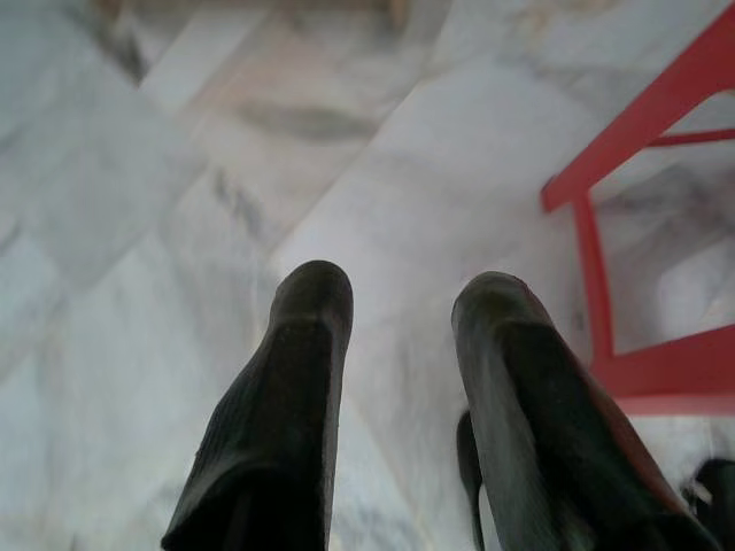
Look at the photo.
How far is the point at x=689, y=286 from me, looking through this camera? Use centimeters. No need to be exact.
63
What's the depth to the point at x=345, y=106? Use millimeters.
798
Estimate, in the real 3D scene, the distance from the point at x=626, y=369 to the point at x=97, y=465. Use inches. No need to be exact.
30
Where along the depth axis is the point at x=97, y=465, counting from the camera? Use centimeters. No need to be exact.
72
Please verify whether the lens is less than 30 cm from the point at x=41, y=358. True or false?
False.
